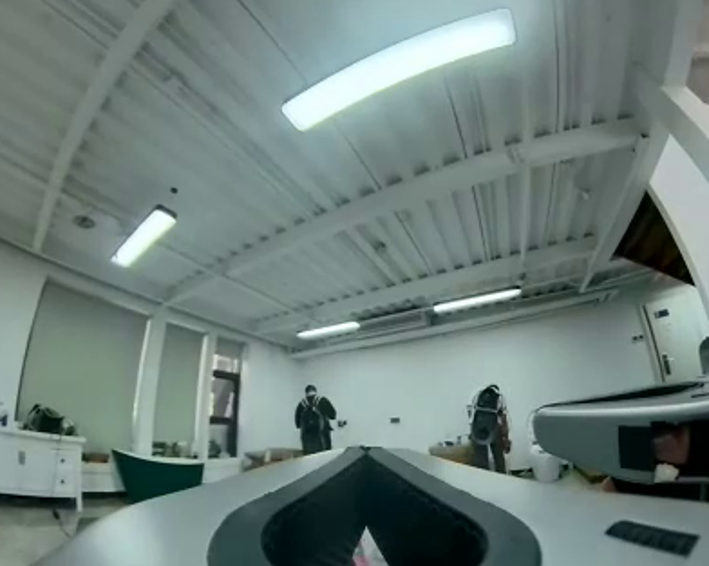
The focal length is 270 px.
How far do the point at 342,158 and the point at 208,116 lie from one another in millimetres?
968

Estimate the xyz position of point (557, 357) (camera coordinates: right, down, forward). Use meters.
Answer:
(3.332, 1.155, 3.721)

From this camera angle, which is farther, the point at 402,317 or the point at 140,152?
the point at 402,317

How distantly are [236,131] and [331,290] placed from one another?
2610 mm

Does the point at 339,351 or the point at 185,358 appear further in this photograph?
the point at 339,351

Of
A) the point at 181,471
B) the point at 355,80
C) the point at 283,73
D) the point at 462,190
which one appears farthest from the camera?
the point at 181,471

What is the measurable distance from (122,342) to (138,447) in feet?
4.822

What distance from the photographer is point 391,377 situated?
491.3 cm

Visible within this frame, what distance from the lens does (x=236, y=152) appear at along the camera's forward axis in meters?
1.838

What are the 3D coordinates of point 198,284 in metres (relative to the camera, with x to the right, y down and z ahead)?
(-2.006, -0.005, 3.258)

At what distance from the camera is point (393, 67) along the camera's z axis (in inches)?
43.51

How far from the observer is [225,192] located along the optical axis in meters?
2.176

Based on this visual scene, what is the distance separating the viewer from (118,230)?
2074 mm

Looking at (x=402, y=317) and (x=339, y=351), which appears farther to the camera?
(x=339, y=351)

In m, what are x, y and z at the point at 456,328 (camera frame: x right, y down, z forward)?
(1.743, 0.755, 4.425)

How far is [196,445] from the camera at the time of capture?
3569 millimetres

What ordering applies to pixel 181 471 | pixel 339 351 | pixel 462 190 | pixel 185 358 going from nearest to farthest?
pixel 462 190, pixel 181 471, pixel 185 358, pixel 339 351

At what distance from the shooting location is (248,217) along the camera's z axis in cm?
249.0

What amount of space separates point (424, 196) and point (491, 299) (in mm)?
1962

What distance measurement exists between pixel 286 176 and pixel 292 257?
1217mm

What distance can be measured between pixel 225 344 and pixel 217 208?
129.71 inches

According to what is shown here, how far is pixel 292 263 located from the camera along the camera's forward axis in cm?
328.3

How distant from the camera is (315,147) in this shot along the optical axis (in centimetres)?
187.6
